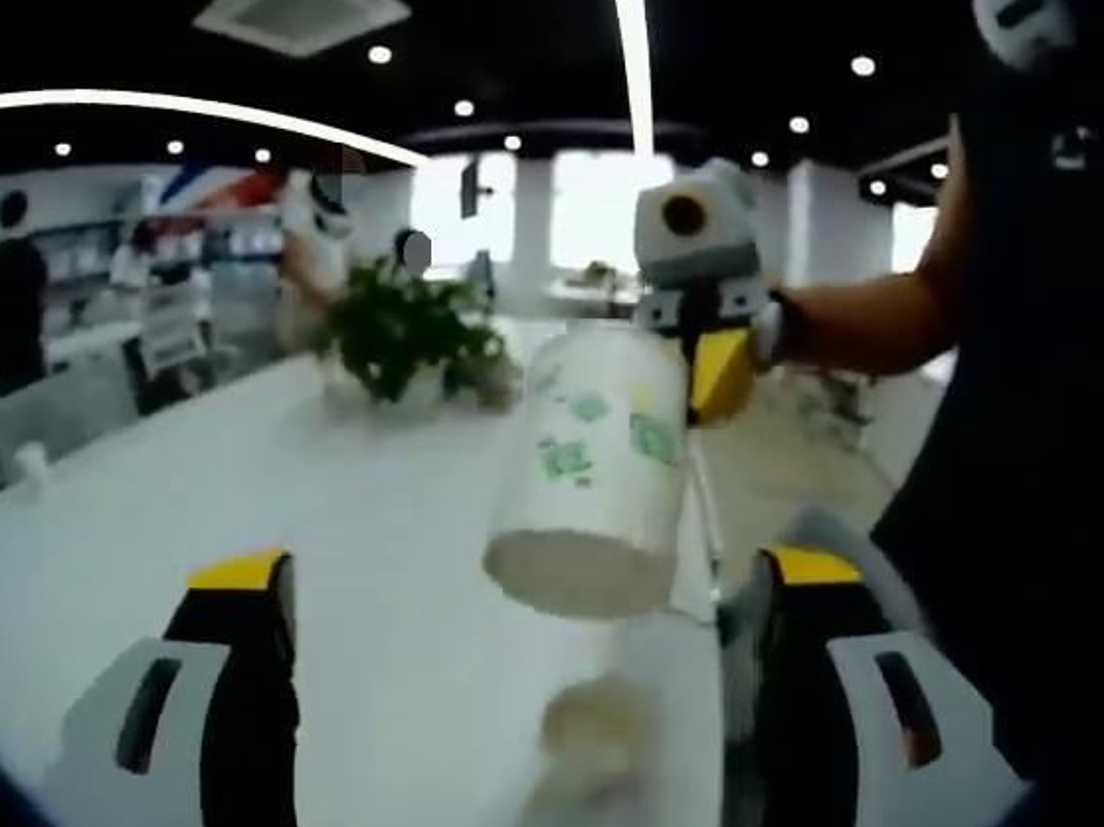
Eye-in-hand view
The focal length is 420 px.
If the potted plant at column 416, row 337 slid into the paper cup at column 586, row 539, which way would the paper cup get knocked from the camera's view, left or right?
right
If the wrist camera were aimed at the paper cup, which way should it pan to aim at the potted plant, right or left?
left
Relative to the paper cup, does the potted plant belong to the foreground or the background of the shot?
the background
